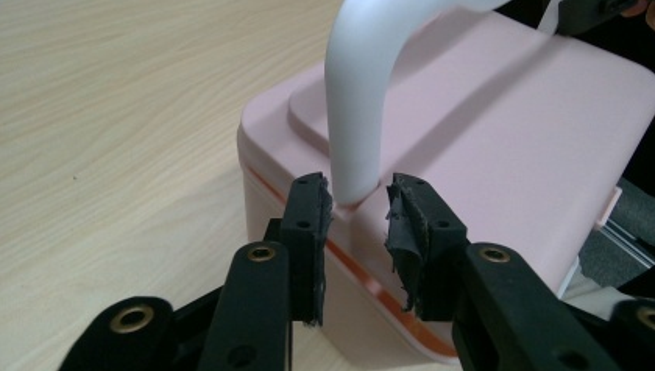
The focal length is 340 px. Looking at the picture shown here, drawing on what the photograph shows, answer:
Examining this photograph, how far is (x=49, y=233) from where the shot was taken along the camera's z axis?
0.257 meters

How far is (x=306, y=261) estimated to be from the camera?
0.254 feet

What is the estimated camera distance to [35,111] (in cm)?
31.0

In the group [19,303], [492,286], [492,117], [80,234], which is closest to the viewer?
[492,286]

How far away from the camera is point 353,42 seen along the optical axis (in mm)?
94

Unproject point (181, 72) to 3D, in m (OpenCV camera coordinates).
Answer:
(-0.159, -0.123, 0.369)

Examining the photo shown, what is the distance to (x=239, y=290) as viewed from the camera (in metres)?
0.061

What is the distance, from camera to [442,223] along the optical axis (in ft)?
0.260

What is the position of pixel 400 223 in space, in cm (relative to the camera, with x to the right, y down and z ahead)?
(1.9, 1.0, 9.1)

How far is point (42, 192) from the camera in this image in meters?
0.272

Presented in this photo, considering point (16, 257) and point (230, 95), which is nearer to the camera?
point (16, 257)

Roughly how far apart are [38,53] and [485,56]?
421 mm

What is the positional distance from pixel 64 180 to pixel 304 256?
29.6 cm

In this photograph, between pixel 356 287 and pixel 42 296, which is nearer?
pixel 356 287

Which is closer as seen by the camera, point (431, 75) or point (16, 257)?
point (431, 75)

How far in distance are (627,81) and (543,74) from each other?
50mm

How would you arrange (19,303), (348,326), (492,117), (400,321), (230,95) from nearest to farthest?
1. (400,321)
2. (492,117)
3. (348,326)
4. (19,303)
5. (230,95)

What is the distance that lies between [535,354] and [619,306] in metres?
0.027

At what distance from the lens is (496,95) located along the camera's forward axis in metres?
0.179

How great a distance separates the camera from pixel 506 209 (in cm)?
13.0

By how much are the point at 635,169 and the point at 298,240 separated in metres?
1.608

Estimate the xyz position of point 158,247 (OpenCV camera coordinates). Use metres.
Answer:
(-0.134, 0.049, 0.267)

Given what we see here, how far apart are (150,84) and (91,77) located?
57mm
